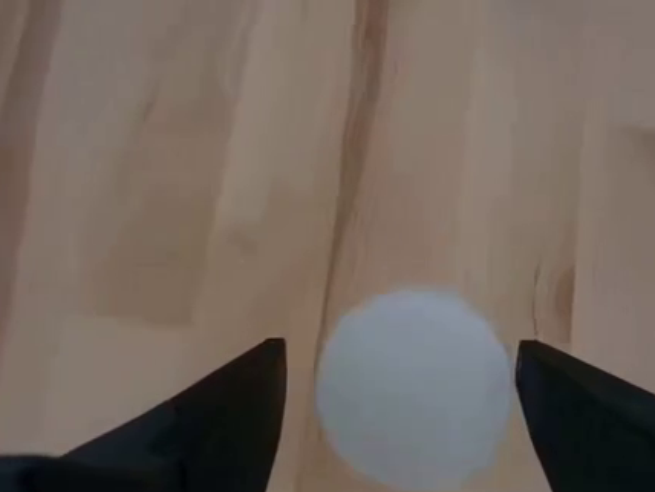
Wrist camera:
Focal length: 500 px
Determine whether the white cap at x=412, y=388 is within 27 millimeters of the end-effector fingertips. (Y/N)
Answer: Y.
